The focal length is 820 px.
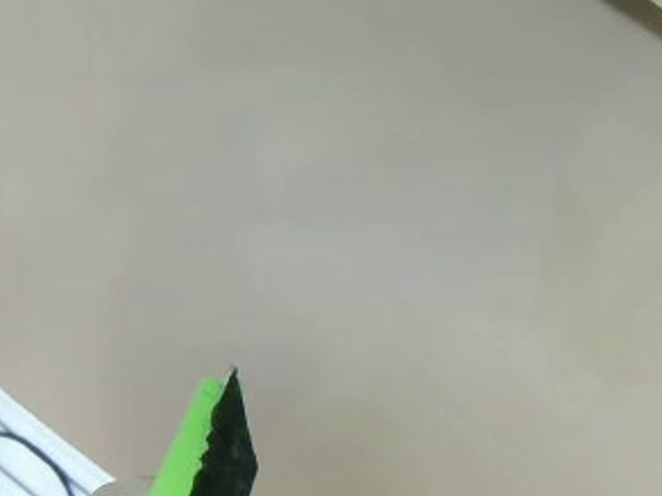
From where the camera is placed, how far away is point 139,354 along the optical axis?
18.09 inches

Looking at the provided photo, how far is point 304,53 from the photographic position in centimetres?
47.2

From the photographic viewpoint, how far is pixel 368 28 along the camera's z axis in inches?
18.60

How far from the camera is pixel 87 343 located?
46.0 cm

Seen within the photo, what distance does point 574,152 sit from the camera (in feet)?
1.528

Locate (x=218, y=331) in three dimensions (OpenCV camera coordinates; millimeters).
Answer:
(-64, 48, 460)

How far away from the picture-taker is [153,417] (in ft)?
1.498

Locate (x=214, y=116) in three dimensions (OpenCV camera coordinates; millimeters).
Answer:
(-68, -75, 469)

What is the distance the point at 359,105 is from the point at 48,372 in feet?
0.785

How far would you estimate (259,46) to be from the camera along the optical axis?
47.2cm

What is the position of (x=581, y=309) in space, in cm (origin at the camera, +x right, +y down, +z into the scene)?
(14.4, 3.7, 45.9)

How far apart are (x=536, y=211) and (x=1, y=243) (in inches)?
12.43

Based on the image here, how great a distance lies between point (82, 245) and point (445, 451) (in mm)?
237

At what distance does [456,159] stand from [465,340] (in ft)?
0.341

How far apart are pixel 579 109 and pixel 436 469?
0.745ft

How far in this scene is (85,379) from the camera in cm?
45.8

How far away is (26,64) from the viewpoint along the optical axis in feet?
1.551

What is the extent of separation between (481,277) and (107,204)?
21.9 centimetres
